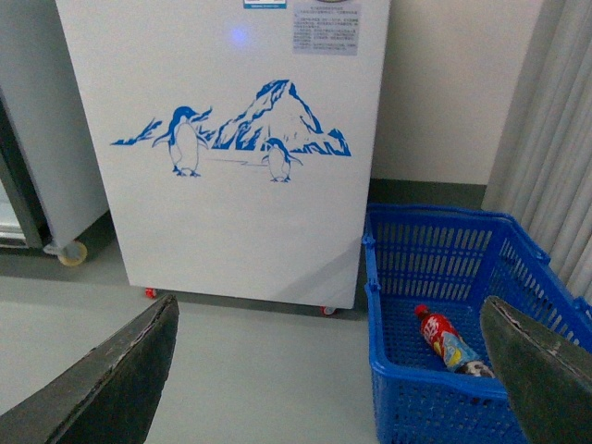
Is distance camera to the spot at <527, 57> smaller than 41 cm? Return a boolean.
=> false
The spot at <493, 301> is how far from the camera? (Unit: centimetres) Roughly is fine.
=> about 10 cm
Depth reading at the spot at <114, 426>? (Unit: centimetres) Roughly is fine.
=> about 7 cm
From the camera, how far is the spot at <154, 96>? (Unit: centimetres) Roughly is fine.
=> about 61 cm
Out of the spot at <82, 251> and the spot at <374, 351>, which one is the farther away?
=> the spot at <82, 251>
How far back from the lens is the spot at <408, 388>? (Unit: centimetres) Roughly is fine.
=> about 51 cm
